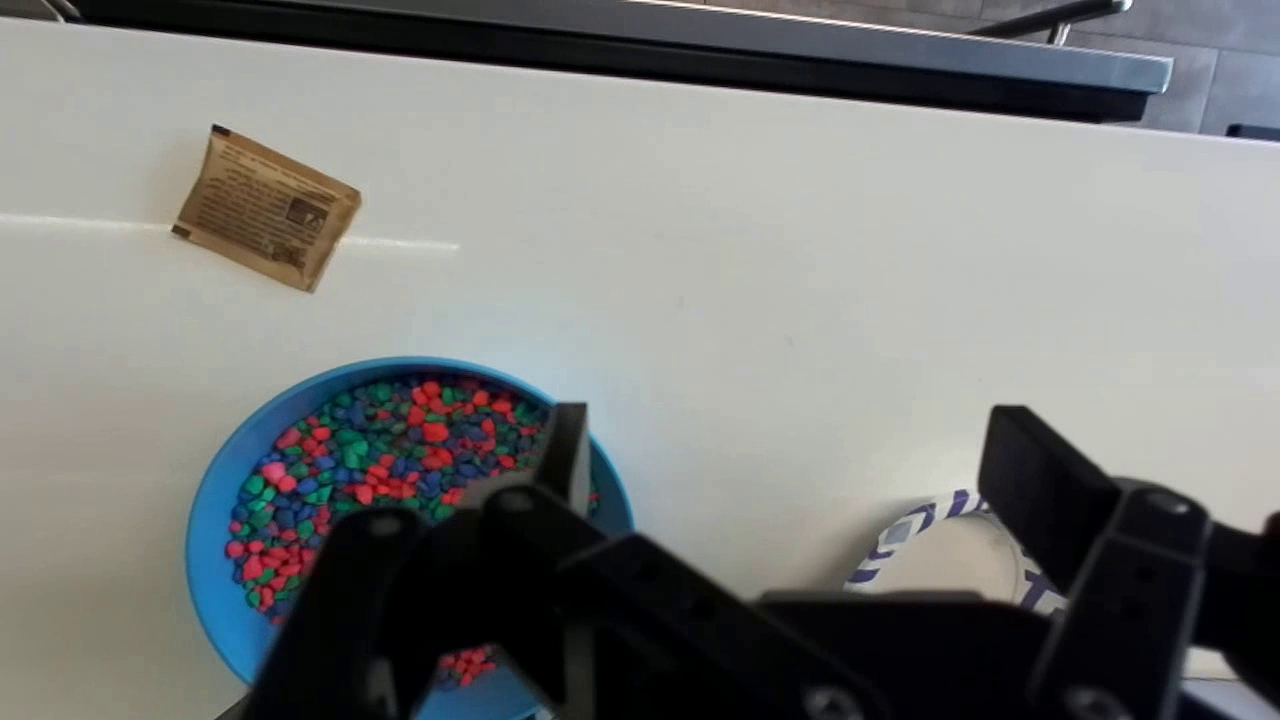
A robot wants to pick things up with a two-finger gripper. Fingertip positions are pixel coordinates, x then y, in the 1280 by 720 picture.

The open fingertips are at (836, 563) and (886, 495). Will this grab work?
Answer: No

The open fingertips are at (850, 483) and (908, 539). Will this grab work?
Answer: Yes

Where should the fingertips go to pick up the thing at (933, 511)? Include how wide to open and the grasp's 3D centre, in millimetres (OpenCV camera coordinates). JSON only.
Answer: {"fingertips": [[821, 565], [944, 462]], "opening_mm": 86, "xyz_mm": [128, 82, 396]}

